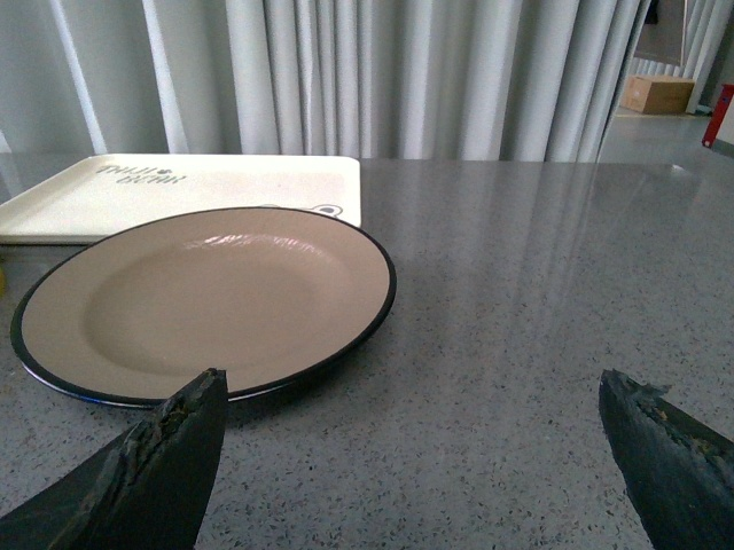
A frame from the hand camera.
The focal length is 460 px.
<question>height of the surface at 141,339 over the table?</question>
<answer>Around 2.0cm.</answer>
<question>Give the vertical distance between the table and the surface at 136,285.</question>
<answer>Around 2.9cm.</answer>
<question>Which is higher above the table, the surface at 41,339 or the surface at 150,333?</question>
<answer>The surface at 41,339.</answer>
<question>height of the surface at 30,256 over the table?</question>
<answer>Around 0.0cm.</answer>
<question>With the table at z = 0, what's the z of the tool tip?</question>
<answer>Around 12.8cm.</answer>
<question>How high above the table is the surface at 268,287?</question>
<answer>Around 2.0cm.</answer>
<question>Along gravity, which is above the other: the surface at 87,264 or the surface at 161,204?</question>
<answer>The surface at 87,264.</answer>
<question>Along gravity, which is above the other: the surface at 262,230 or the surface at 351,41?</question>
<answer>The surface at 351,41.</answer>
